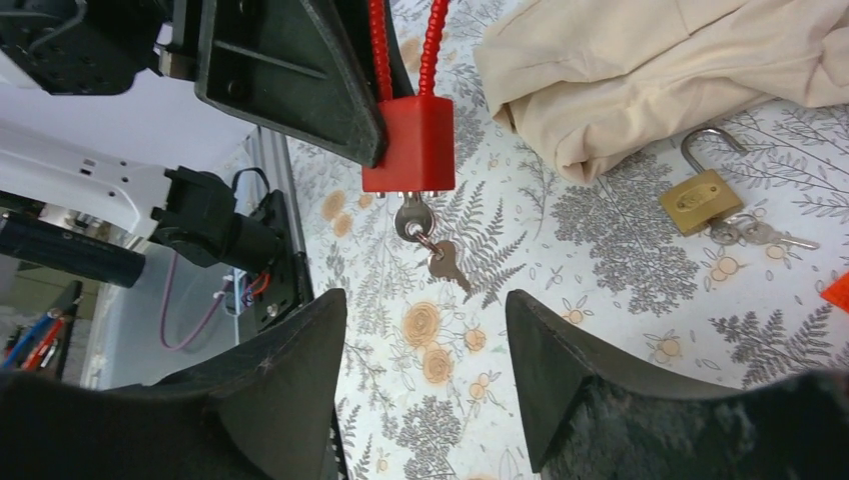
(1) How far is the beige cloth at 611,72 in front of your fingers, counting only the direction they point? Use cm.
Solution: About 21.1 centimeters.
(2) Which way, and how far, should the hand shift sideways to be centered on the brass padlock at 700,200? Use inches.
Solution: About 6.7 inches right, I think.
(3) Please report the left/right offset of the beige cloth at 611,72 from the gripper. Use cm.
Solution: 13.1 centimeters right.
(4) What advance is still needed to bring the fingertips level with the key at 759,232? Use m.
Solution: About 0.087 meters along the axis.
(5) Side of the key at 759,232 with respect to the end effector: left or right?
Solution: Right, I think.
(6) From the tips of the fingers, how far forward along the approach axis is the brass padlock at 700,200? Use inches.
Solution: Something like 4.4 inches.
